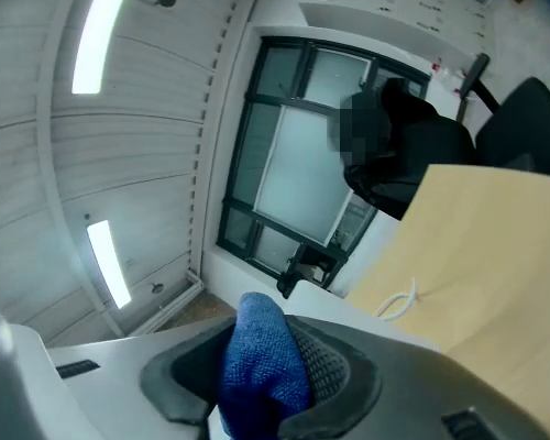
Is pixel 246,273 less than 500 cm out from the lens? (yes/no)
yes

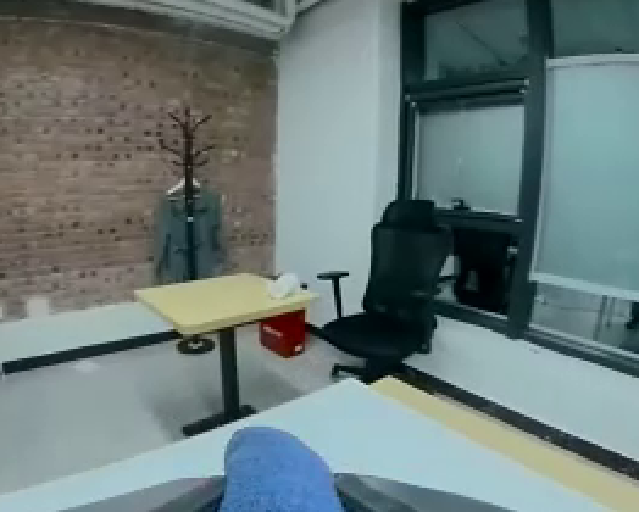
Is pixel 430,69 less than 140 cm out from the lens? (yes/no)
no

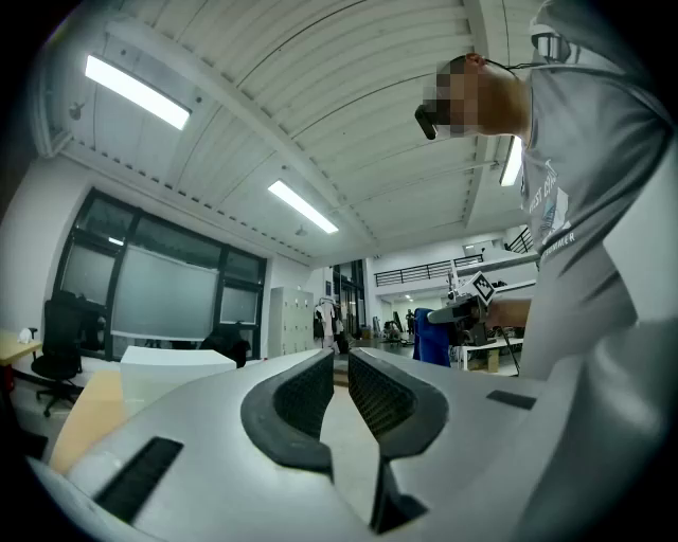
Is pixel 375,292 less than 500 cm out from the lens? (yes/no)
no

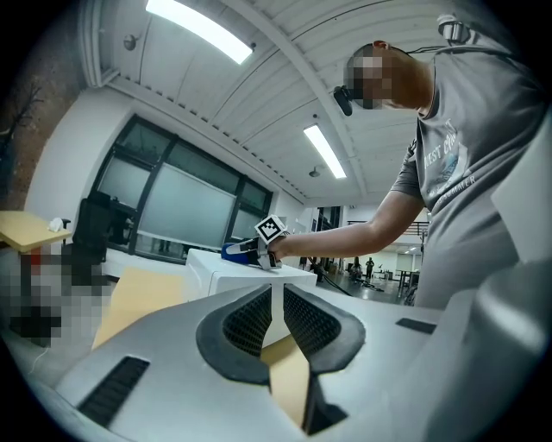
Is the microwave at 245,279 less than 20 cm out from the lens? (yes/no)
no

